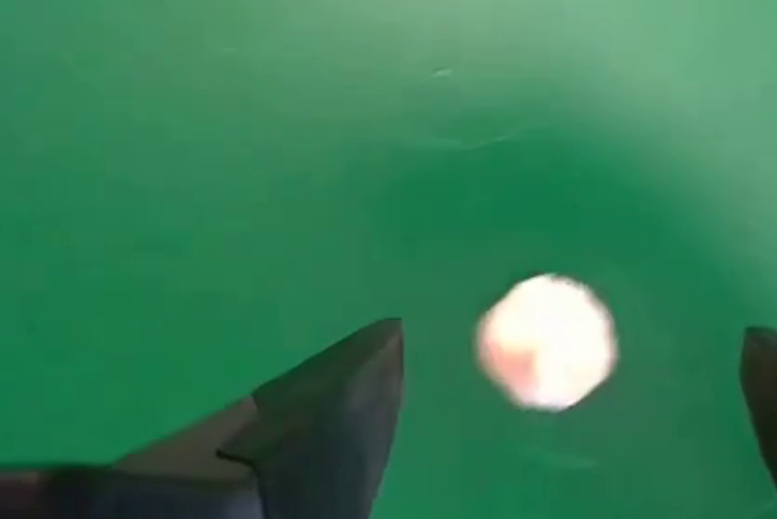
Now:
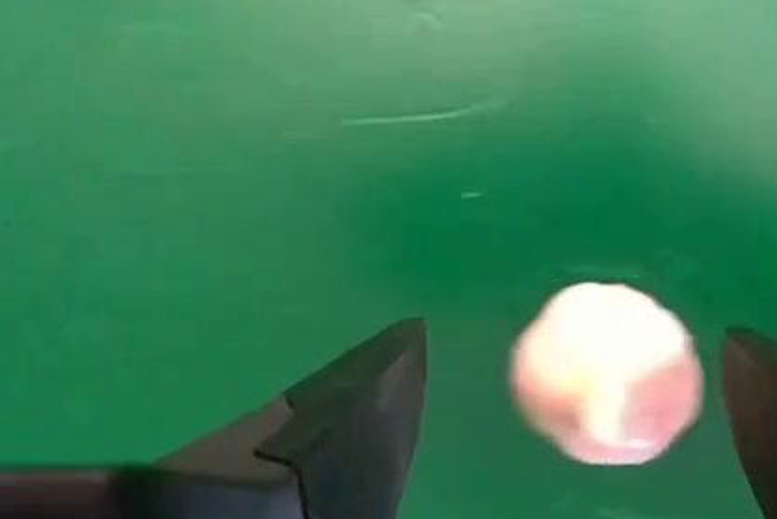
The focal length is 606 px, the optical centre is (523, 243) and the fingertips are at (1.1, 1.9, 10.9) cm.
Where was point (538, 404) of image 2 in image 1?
[494, 367]
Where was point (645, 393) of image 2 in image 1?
[573, 361]
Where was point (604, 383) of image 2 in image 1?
[545, 352]
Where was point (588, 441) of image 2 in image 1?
[528, 396]
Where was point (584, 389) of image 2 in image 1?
[530, 357]
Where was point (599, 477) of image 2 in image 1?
[533, 423]
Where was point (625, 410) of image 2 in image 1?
[558, 373]
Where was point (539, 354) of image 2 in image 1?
[500, 328]
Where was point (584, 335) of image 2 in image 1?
[537, 315]
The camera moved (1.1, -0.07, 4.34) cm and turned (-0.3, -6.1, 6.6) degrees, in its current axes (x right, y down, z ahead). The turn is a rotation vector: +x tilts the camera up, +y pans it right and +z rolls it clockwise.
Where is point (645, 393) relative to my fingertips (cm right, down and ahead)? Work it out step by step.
Match in image 1: (573, 361)
Lens distortion: small
With the camera's turn undone = (573, 361) rotated by (0.3, 6.1, -6.6) degrees = (652, 349)
Shift in y = 349 - 393 = -44 px
Pixels from centre = 349 - 243 = 106 px
Depth = (focal length * move down - pixels from centre * move ahead) / shift = (606 * (-0.07) - 106 * 4.34) / (-44) = (-42.42 - 460.04) / (-44) = -502.46 / (-44) = 11.4 cm
Right of the camera = (x - centre x) * depth / focal length = (645 - 523) * 11.4 / 606 = 2.3 cm
Down from the camera = (y - centre y) * depth / focal length = (393 - 243) * 11.4 / 606 = 2.8 cm
Offset = (right, down, depth) - fingertips = (2.3, 2.8, 11.4) - (1.1, 1.9, 10.9) = (1.2, 0.9, 0.5) cm
Would closing now pinch that exact spot? maybe
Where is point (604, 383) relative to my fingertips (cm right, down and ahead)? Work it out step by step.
Match in image 1: (545, 352)
Lens distortion: small
With the camera's turn undone = (545, 352) rotated by (0.3, 6.1, -6.6) degrees = (622, 343)
Shift in y = 343 - 383 = -40 px
Pixels from centre = 343 - 243 = 100 px
Depth = (focal length * move down - pixels from centre * move ahead) / shift = (606 * (-0.07) - 100 * 4.34) / (-40) = (-42.42 - 434) / (-40) = -476.42 / (-40) = 11.9 cm
Right of the camera = (x - centre x) * depth / focal length = (604 - 523) * 11.9 / 606 = 1.6 cm
Down from the camera = (y - centre y) * depth / focal length = (383 - 243) * 11.9 / 606 = 2.7 cm
Offset = (right, down, depth) - fingertips = (1.6, 2.7, 11.9) - (1.1, 1.9, 10.9) = (0.5, 0.8, 1.0) cm
Would closing now pinch that exact spot? maybe
